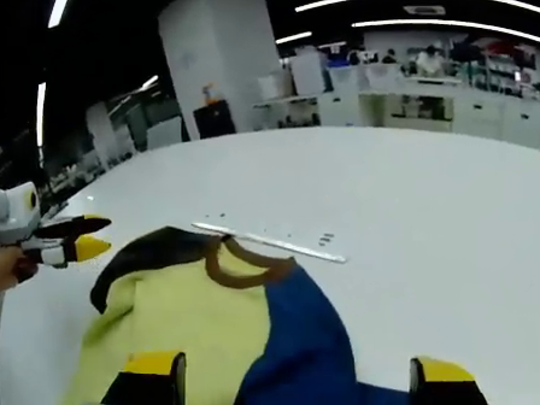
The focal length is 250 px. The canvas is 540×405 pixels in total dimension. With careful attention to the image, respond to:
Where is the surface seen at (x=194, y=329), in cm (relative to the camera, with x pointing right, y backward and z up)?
(-8.1, -23.4, -12.9)

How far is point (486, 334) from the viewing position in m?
0.14

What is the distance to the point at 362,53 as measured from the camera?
3745 mm

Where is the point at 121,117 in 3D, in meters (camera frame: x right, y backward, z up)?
(-3.441, -4.993, 2.081)

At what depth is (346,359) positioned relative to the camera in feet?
0.51

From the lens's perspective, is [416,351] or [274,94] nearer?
[416,351]

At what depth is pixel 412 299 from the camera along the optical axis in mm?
202

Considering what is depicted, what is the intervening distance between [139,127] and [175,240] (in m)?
5.84

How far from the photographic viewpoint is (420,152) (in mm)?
511

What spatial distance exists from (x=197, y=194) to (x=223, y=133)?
2.24m

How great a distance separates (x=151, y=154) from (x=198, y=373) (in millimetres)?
1549

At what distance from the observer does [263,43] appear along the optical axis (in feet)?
9.38

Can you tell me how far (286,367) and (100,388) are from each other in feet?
0.72

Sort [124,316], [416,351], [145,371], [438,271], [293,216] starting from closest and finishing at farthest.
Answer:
1. [145,371]
2. [416,351]
3. [438,271]
4. [124,316]
5. [293,216]

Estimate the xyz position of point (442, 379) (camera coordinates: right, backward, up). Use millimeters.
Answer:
(66, -63, -65)

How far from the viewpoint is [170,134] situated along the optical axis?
5.275ft

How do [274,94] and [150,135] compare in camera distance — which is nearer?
[150,135]

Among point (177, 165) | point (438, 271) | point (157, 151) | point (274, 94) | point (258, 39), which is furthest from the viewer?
point (258, 39)

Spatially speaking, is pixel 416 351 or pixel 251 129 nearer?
pixel 416 351

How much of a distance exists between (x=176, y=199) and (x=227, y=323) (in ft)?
1.42

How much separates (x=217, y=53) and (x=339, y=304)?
9.472 feet

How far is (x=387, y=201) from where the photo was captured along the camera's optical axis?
0.36 meters

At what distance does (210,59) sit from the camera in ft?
8.21
